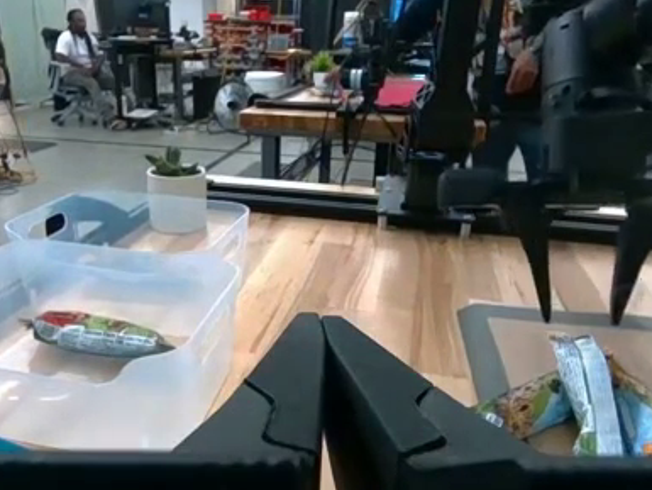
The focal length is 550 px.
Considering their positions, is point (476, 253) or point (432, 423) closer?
point (432, 423)

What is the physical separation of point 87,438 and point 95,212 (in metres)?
0.34

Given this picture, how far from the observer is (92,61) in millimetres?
4490

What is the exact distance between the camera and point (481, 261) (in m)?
0.65

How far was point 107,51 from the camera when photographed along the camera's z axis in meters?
4.54

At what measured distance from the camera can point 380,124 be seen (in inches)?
42.42

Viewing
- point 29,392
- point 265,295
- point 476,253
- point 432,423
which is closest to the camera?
point 432,423

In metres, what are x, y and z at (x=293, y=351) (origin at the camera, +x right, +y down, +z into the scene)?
(-0.005, 0.016, 0.084)

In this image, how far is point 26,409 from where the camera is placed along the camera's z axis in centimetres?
32.4

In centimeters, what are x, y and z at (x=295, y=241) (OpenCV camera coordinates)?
(-4.1, -0.4, 69.5)

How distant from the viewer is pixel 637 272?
365mm

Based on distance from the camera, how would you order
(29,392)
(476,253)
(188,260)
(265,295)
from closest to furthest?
(29,392) → (188,260) → (265,295) → (476,253)

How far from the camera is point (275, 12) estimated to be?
13.711ft

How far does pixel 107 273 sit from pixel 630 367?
0.44m

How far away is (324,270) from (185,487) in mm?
581

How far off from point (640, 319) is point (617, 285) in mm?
203

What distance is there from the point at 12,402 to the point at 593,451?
1.151 feet

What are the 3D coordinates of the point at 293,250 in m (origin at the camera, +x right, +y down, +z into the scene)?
(-0.041, 0.006, 0.664)

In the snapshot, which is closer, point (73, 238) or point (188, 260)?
point (188, 260)

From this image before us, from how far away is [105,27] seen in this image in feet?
14.84

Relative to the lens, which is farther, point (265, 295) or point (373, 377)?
point (265, 295)

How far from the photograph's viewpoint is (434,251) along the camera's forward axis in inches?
26.61

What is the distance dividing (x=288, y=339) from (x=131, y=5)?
17.069 feet
